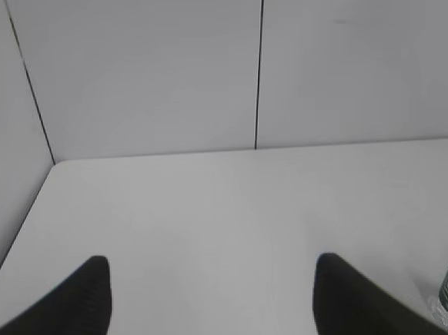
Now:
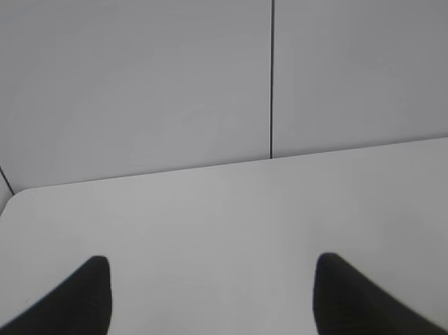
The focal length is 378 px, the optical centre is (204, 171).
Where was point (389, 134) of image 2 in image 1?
[348, 135]
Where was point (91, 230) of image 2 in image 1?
[116, 187]
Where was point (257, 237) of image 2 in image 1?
[241, 196]
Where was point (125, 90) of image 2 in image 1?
[149, 85]
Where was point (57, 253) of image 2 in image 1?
[91, 200]
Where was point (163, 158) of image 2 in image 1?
[173, 141]
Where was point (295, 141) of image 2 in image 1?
[276, 136]
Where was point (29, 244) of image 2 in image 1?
[69, 193]
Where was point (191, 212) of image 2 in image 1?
[192, 179]
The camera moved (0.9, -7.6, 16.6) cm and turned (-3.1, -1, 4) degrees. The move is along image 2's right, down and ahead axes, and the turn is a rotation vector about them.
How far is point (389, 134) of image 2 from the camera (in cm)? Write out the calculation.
In image 1: (348, 135)
Lens distortion: small
With the camera's turn undone = (348, 135) rotated by (3.1, 1, -4) degrees = (353, 104)
Parallax in x = 353 - 389 = -36 px
Pixels from centre = 353 - 204 = 149 px
Depth = (focal length * move right - pixels from centre * move ahead) / parallax = (378 * 0.9 - 149 * 16.6) / (-36) = (340.2 - 2473.4) / (-36) = -2133.2 / (-36) = 59.3 cm
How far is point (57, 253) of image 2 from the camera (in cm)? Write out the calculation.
In image 1: (91, 200)
Lens distortion: small
With the camera's turn undone = (91, 200) rotated by (3.1, 1, -4) degrees = (100, 187)
Parallax in y = 187 - 253 = -66 px
Pixels from centre = 187 - 171 = 16 px
Depth = (focal length * move down - pixels from centre * move ahead) / parallax = (378 * (-7.6) - 16 * 16.6) / (-66) = (-2872.8 - 265.6) / (-66) = -3138.4 / (-66) = 47.6 cm
